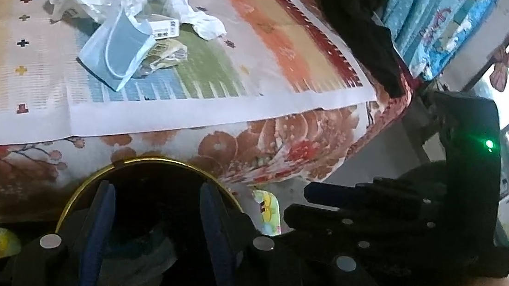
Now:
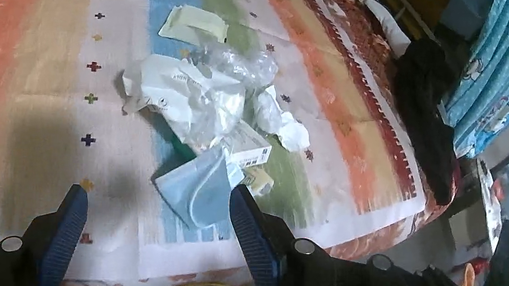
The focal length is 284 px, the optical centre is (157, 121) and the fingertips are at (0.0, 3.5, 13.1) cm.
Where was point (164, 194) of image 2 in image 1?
[86, 64]
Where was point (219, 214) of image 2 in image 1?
[130, 53]
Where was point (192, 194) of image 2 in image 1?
[105, 48]
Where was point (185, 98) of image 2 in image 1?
out of view
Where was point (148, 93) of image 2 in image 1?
out of view
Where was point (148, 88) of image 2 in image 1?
out of view
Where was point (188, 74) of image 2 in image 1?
out of view
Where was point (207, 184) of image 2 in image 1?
[115, 34]
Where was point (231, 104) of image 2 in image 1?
out of view
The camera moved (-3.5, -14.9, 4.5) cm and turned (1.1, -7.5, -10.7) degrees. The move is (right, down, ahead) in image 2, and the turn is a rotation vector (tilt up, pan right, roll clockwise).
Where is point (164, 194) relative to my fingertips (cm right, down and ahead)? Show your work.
Same point in image 1: (86, 64)
Lens distortion: small
Corrected for the turn = (86, 64) rotated by (-1.1, 7.5, 10.7) degrees = (135, 62)
Disparity in y = 62 - 194 = -132 px
Pixels from centre = 62 - 121 = -59 px
Depth = (focal length * move down - pixels from centre * move ahead) / disparity = (284 * (-14.9) - (-59) * 4.5) / (-132) = (-4231.6 - (-265.5)) / (-132) = -3966.1 / (-132) = 30.0 cm
Right of the camera ~ 0.7 cm
Down from the camera ~ 7.9 cm
From the fingertips = (right, down, depth) - fingertips = (0.7, 7.9, 30.0) - (0.0, 3.5, 13.1) = (0.7, 4.4, 16.9) cm
Between the fingers? no
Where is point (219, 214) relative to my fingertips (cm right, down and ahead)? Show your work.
Same point in image 1: (130, 53)
Lens distortion: small
Corrected for the turn = (130, 53) rotated by (-1.1, 7.5, 10.7) degrees = (180, 58)
Disparity in y = 58 - 214 = -156 px
Pixels from centre = 58 - 121 = -63 px
Depth = (focal length * move down - pixels from centre * move ahead) / disparity = (284 * (-14.9) - (-63) * 4.5) / (-156) = (-4231.6 - (-283.5)) / (-156) = -3948.1 / (-156) = 25.3 cm
Right of the camera ~ 5.8 cm
Down from the camera ~ 8.7 cm
From the fingertips = (right, down, depth) - fingertips = (5.8, 8.7, 25.3) - (0.0, 3.5, 13.1) = (5.8, 5.2, 12.2) cm
Between the fingers? no
